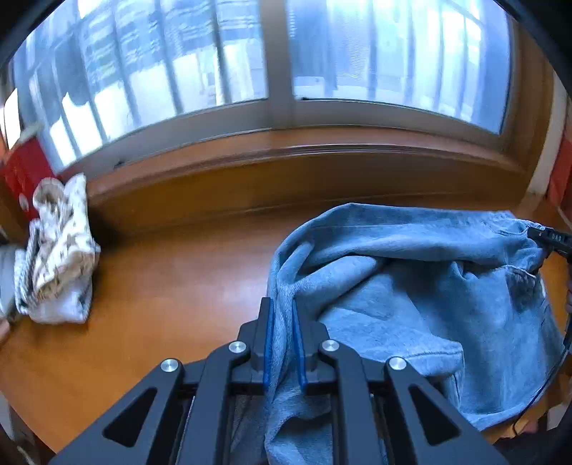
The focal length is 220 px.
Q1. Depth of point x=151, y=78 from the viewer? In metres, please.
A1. Roughly 0.262 m.

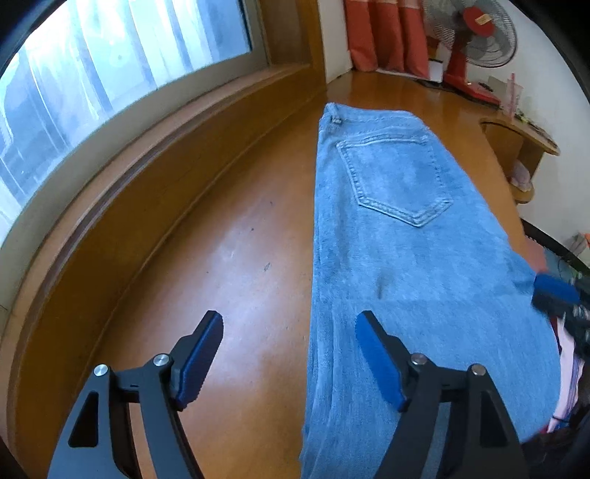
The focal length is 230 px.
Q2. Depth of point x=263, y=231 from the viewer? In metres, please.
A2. Roughly 0.208 m.

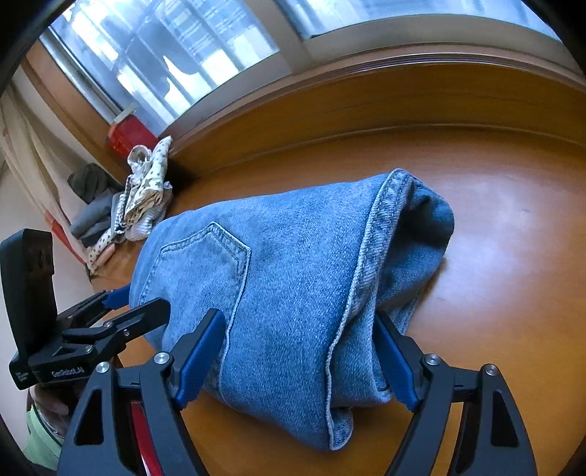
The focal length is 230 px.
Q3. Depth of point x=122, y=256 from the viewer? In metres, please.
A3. Roughly 0.521 m.

